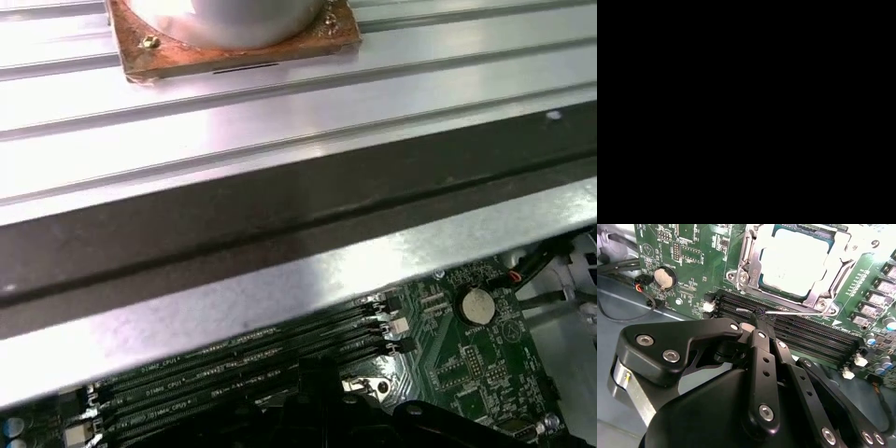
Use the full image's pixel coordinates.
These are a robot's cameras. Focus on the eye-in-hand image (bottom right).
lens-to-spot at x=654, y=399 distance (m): 0.064
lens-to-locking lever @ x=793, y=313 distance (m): 0.168
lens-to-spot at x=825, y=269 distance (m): 0.136
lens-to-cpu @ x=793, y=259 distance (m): 0.136
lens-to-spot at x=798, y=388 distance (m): 0.083
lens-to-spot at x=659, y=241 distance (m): 0.166
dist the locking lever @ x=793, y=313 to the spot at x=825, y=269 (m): 0.046
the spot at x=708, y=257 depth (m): 0.162
